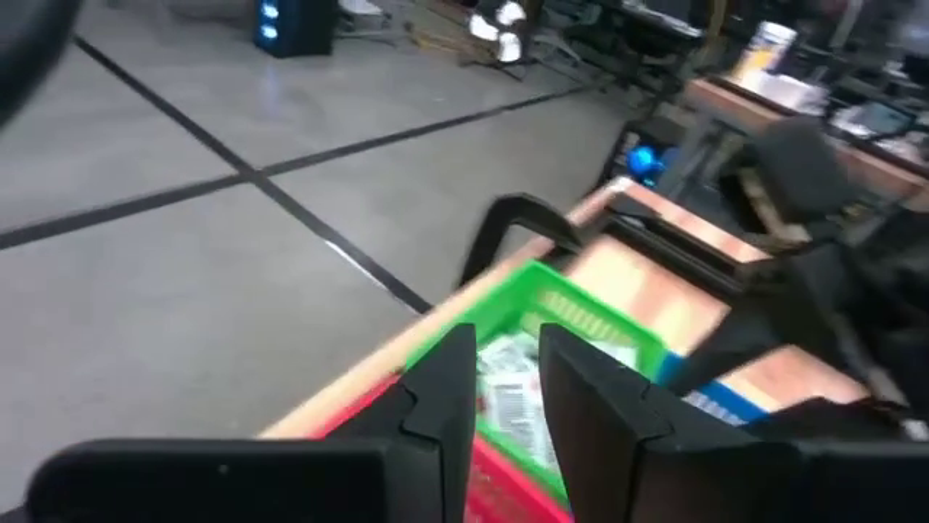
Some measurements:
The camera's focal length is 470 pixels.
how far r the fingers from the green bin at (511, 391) 19.3 cm
